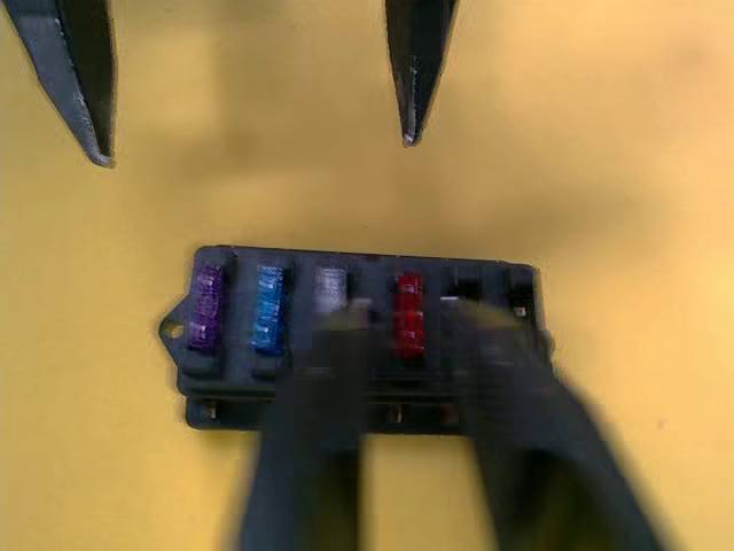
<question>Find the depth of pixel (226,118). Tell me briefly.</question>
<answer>I'd estimate 15.9 cm.</answer>
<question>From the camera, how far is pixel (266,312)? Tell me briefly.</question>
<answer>Roughly 11.7 cm from the viewpoint.</answer>
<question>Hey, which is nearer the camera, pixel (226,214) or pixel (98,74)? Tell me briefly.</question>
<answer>Looks like pixel (98,74).</answer>
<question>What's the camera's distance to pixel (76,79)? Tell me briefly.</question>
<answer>Roughly 9.8 cm.</answer>
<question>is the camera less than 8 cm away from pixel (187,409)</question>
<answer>Nope.</answer>
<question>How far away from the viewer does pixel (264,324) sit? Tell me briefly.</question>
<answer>Roughly 11.7 cm.</answer>
